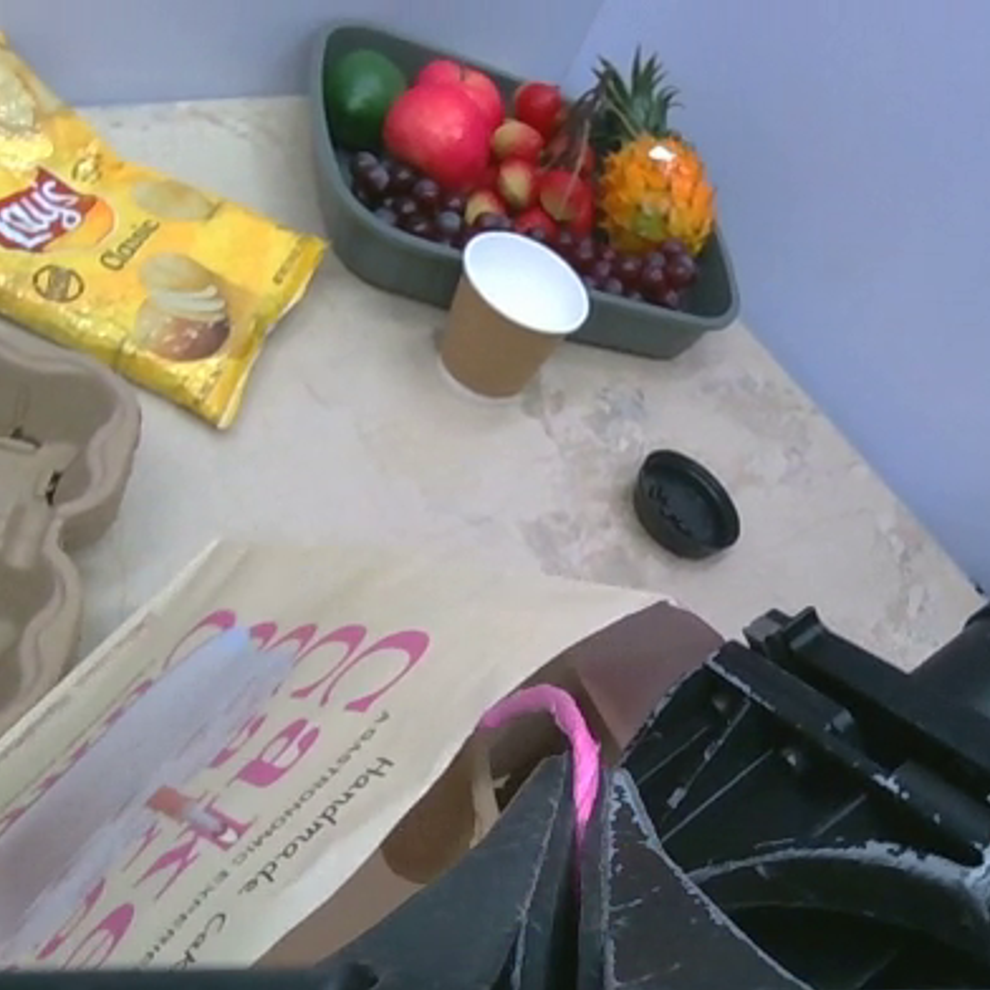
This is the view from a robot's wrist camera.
What's the range from the camera to the black lid at 685,506?
Approximately 74.9 cm.
will need to grip the black lid at 685,506, how wide is it
Approximately 9.0 cm.
